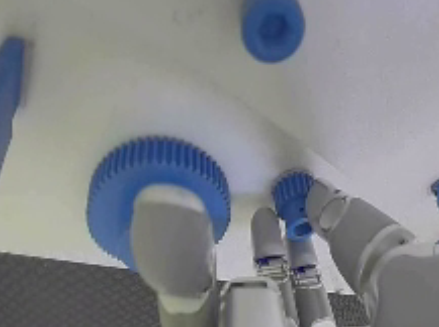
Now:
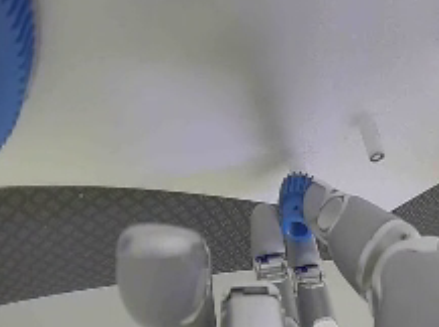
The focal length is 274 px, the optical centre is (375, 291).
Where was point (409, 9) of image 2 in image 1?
[394, 199]
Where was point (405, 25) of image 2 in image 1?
[392, 205]
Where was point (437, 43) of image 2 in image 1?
[411, 207]
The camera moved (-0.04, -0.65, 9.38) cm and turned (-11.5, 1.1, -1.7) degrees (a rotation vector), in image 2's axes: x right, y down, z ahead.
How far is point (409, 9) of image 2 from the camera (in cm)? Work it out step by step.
In image 1: (394, 199)
Lens distortion: too large to triangulate
Depth by eye: about 7.6 cm
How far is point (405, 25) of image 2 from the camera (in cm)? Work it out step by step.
In image 1: (392, 205)
Lens distortion: too large to triangulate
Depth by eye: about 8.2 cm
